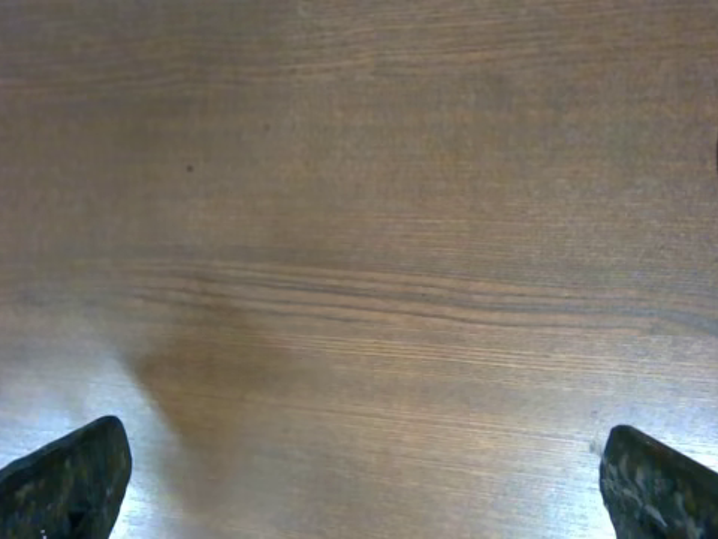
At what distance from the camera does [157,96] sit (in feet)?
1.266

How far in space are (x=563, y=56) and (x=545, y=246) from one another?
12.4cm

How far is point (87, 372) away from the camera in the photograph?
1.343 feet

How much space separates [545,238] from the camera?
31.7cm

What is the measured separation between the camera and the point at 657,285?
30.1cm

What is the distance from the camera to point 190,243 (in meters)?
0.382

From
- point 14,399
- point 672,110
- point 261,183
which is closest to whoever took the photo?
point 672,110

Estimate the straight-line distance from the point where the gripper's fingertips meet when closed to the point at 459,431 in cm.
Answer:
26.0

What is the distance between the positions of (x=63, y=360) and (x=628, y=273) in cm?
44.3

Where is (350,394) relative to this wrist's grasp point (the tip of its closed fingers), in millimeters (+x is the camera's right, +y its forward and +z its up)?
(-8, 258, -56)

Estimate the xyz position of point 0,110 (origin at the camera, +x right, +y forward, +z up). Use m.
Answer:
(-0.311, 0.424, 0.139)

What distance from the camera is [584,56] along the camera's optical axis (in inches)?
12.14

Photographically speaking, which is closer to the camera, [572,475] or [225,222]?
[572,475]

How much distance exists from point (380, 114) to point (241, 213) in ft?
0.417

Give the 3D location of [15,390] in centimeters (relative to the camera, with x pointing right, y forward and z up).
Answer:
(-30.0, 42.8, -10.5)

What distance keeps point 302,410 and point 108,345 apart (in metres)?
0.175

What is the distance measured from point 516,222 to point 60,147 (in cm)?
37.4

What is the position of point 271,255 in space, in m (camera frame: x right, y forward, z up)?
(-0.065, 0.365, 0.011)

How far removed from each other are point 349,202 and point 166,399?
215 mm

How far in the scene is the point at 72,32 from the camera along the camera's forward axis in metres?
0.404

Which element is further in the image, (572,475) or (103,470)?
(572,475)

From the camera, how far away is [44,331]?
1.374 feet

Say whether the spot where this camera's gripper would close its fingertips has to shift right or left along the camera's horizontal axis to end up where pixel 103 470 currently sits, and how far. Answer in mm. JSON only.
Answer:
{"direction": "left", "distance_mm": 47}

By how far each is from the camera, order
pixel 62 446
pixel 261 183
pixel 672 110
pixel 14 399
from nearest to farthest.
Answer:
pixel 62 446
pixel 672 110
pixel 261 183
pixel 14 399

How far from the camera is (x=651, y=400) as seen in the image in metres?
0.303

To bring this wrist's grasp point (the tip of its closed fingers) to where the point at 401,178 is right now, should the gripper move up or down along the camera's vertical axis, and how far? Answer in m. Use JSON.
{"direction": "up", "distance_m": 0.098}

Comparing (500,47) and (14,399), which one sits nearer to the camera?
(500,47)
